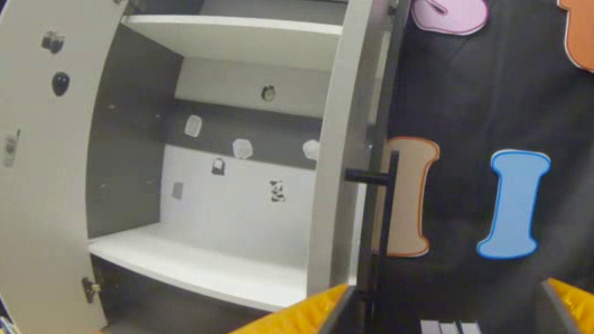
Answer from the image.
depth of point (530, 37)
Around 64.4 cm.

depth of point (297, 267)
Around 72.5 cm.

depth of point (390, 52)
Around 40.6 cm.

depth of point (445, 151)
Around 71.4 cm.

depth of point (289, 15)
Around 71.4 cm.

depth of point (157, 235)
Around 73.3 cm.

